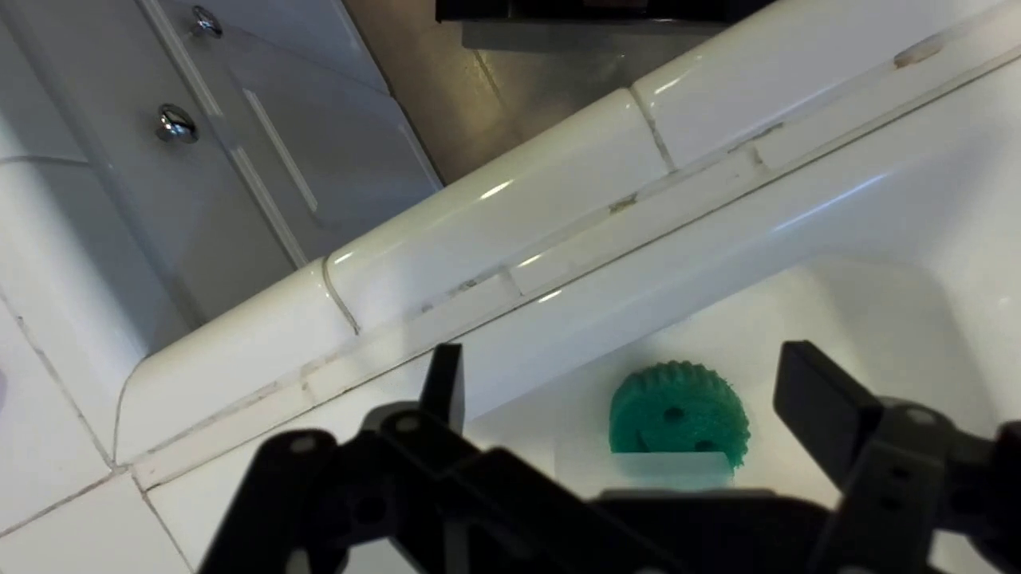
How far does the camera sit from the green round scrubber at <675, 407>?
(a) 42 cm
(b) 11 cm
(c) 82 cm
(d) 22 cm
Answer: a
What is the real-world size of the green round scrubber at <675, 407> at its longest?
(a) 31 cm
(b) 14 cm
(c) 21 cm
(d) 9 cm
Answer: d
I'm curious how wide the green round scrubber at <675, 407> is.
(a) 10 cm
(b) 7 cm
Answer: b
